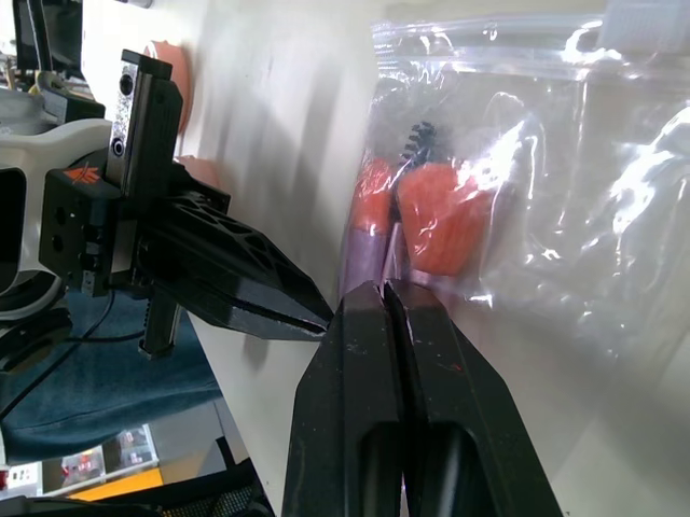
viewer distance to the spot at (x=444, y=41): 9.8 centimetres
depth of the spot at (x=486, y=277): 9.3 centimetres
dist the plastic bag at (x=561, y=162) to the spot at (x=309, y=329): 7.8 centimetres
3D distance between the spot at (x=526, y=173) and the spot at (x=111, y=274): 12.6 centimetres
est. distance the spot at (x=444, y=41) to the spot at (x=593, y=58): 3.6 centimetres
